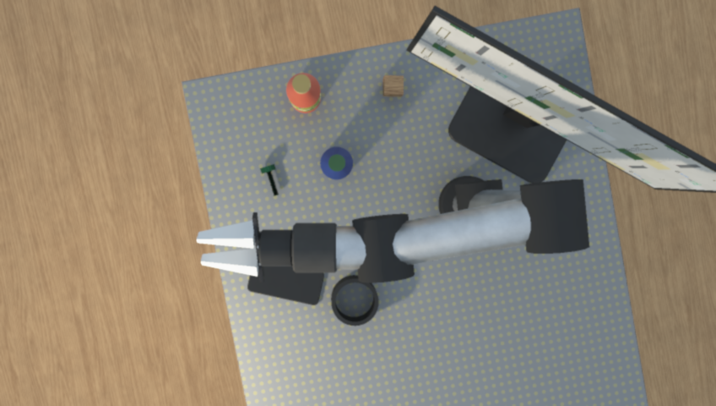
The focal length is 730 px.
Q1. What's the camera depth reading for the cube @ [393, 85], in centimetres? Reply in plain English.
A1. Around 139cm.

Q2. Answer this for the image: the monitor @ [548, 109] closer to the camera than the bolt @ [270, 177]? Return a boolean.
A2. True

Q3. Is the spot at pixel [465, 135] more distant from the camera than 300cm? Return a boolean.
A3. False

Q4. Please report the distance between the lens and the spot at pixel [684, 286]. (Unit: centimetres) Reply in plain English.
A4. It's about 232cm away.

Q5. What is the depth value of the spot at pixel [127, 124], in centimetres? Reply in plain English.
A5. It's about 223cm away.

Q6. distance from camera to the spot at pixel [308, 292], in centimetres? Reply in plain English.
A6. About 143cm.

